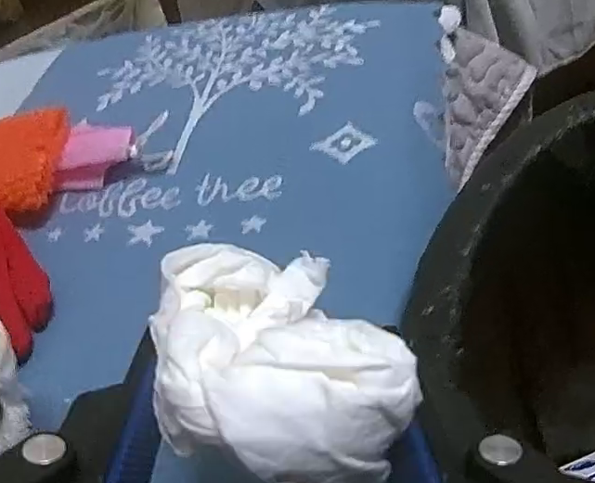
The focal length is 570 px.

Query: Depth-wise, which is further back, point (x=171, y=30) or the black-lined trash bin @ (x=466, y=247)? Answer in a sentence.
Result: The more distant is point (x=171, y=30).
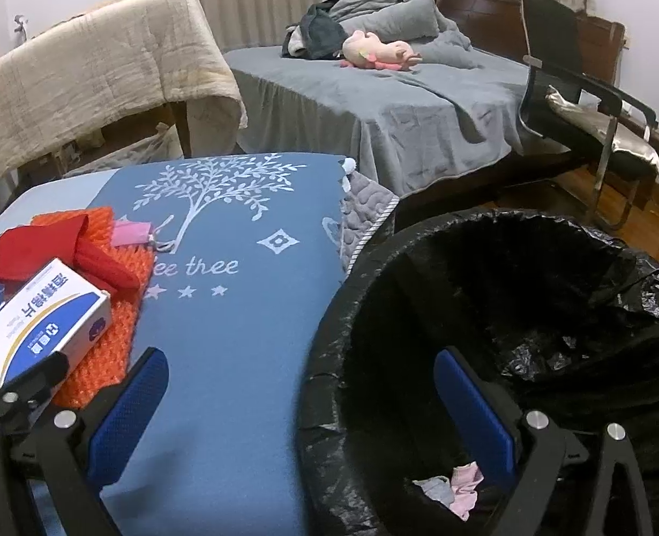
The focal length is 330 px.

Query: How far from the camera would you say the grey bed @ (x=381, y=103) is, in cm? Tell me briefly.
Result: Close to 76.1 centimeters.
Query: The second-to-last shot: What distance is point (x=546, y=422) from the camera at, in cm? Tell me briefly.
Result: 25.0 centimeters from the camera.
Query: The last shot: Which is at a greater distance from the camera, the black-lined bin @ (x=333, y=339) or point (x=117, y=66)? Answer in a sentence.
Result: That would be point (x=117, y=66).
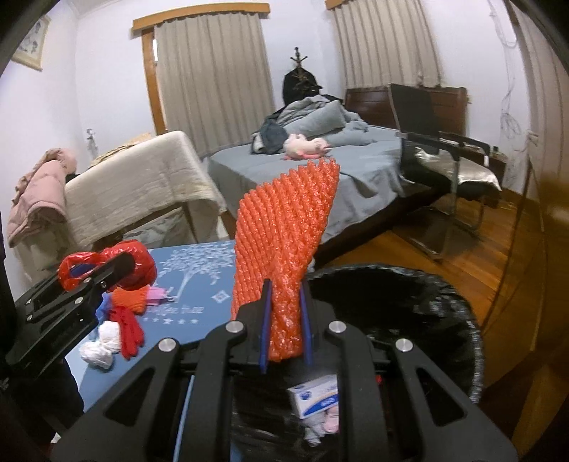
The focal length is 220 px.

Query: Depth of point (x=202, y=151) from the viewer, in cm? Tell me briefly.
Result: About 247.6 centimeters.
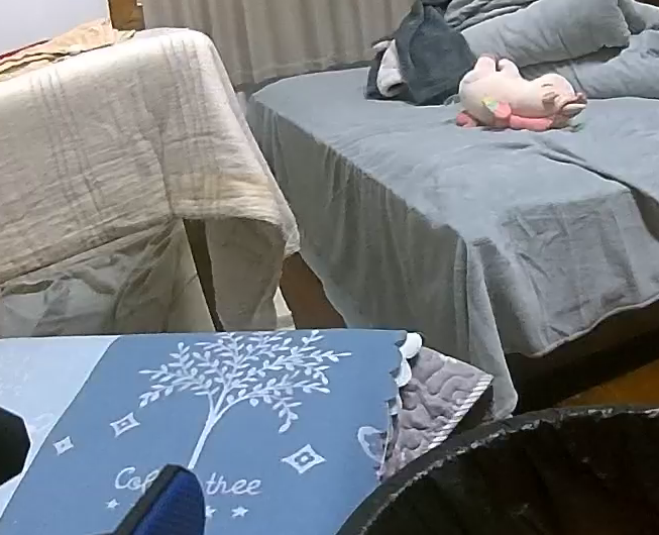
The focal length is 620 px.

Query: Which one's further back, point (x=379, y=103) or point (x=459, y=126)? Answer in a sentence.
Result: That's point (x=379, y=103).
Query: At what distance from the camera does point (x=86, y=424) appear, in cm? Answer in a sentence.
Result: Point (x=86, y=424) sits about 54.7 centimeters away.
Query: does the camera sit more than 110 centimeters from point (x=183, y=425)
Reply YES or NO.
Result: NO
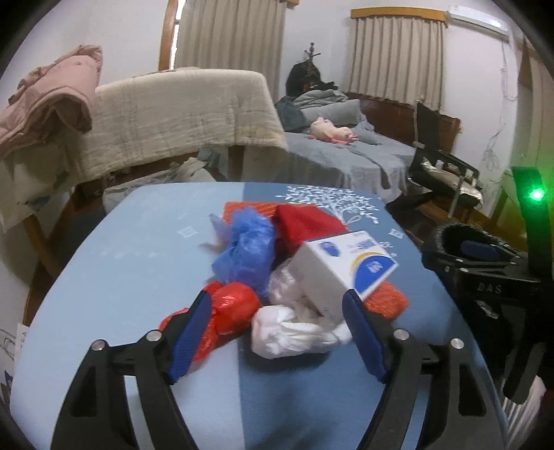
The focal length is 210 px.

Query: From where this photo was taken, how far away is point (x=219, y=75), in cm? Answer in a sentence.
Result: Its depth is about 49.8 centimeters.
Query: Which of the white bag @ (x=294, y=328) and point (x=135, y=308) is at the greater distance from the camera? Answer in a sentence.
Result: Point (x=135, y=308) lies farther out.
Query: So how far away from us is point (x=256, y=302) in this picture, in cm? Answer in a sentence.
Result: The camera is 17.1 centimeters from point (x=256, y=302).
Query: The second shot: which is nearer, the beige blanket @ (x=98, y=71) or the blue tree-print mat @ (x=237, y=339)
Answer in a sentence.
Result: The blue tree-print mat is the nearer one.
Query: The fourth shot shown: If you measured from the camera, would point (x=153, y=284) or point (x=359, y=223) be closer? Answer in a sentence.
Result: Pretty sure it's point (x=359, y=223).
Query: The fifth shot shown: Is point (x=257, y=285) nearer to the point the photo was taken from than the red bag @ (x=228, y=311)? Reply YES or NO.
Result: NO
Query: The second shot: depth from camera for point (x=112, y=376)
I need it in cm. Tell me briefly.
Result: About 16.3 centimeters from the camera.
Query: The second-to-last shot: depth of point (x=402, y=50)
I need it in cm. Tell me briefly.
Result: Roughly 181.8 centimeters from the viewpoint.
